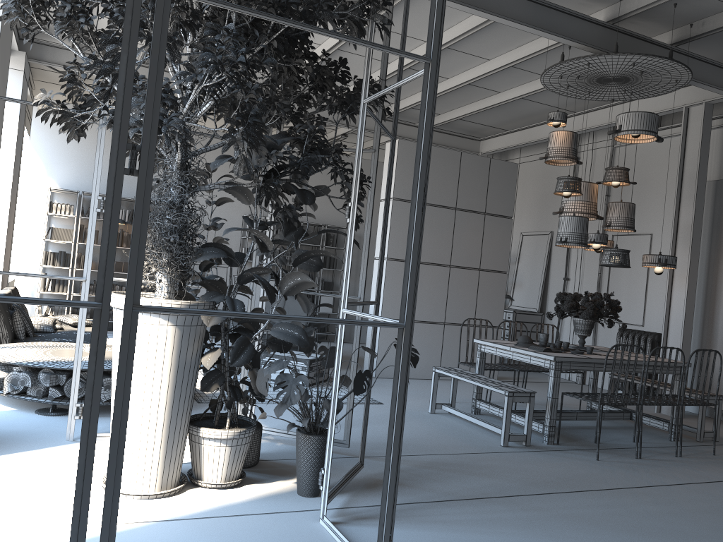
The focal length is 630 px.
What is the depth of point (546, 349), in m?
5.999
